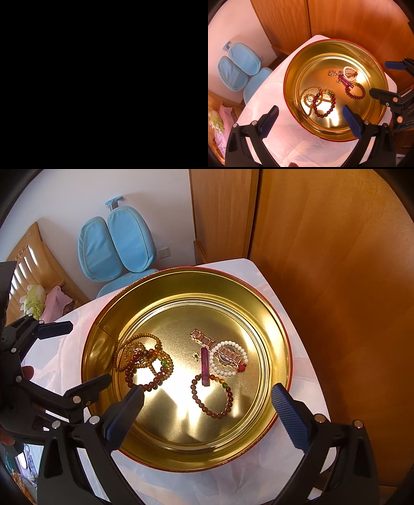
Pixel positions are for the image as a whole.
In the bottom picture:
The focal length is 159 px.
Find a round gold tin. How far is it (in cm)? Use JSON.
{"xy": [279, 355], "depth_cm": 19.9}
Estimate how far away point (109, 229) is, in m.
0.52
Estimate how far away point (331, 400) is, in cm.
24.6
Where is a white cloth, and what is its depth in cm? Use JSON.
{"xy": [308, 365], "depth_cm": 24.5}
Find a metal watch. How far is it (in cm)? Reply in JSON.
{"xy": [200, 336], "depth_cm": 26.8}
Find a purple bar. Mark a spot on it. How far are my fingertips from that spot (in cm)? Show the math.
Where the fingertips would meet: pixel (209, 384), depth: about 12.9 cm
Purple bar: pixel (205, 368), depth: about 24.4 cm
Forward = object depth - fingertip depth = 24.4 - 12.9 = 11.5 cm
Right of the fingertips: about -0.7 cm
Down from the fingertips: about 0.6 cm
Straight-line distance = sqrt(forward^2 + right^2 + down^2) = sqrt(11.5^2 + (-0.7)^2 + 0.6^2) = 11.5 cm
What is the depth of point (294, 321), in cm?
33.7
